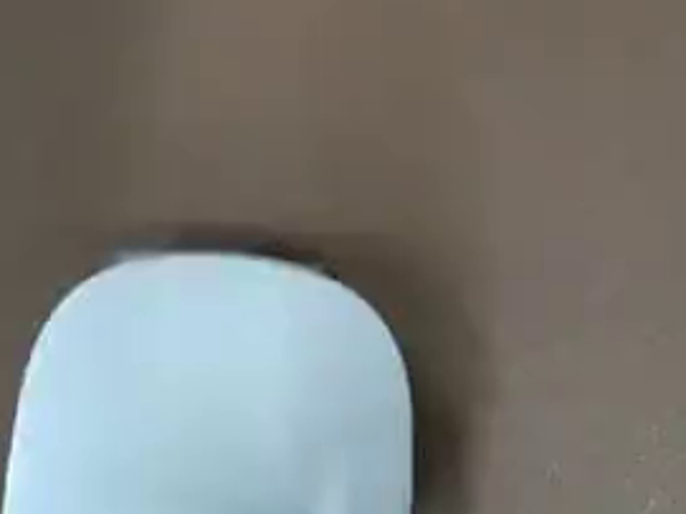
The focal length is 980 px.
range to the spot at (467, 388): 153 mm
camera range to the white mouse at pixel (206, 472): 131 mm
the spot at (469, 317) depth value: 152 mm
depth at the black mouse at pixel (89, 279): Black mouse not found
